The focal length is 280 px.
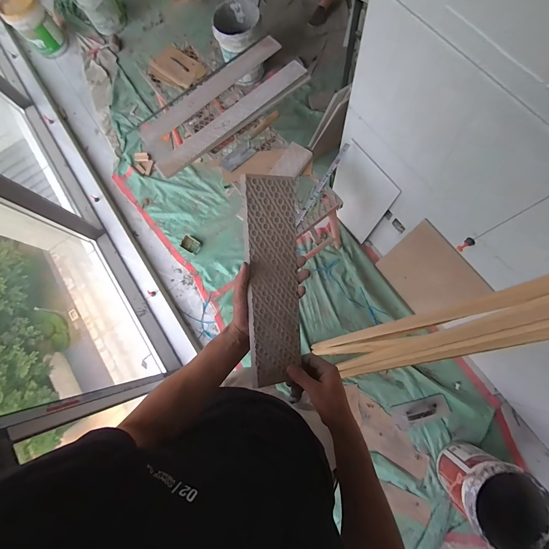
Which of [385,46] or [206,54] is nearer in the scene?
[385,46]

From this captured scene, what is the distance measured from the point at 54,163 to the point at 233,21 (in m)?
1.60

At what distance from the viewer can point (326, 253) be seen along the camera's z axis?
1.74 metres

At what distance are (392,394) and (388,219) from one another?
0.97 metres

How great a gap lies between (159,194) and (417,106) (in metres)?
1.66

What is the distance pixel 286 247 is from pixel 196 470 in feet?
1.41

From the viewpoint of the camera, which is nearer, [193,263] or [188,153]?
[188,153]

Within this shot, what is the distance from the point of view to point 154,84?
1.47 meters

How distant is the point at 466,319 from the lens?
0.61 m

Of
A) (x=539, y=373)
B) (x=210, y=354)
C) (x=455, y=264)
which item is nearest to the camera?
(x=210, y=354)

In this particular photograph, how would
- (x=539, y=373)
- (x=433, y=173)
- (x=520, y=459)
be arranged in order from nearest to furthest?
(x=433, y=173) → (x=520, y=459) → (x=539, y=373)

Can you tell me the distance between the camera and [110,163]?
6.822ft

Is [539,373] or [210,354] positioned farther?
[539,373]

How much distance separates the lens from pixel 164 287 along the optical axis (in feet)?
5.76

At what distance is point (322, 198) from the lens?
1156 millimetres

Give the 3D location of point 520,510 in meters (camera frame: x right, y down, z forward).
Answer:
(1.019, 0.977, 1.154)

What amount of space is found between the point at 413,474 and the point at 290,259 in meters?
1.61

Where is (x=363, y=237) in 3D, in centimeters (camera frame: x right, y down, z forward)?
(53.5, -22.1, 167.5)

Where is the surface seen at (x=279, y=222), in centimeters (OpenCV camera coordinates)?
(0.9, -9.9, 52.9)

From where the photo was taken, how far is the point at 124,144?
2.10 meters

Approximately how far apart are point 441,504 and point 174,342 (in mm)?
1630

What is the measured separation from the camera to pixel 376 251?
1.66 m

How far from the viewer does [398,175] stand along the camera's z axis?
3.835 feet
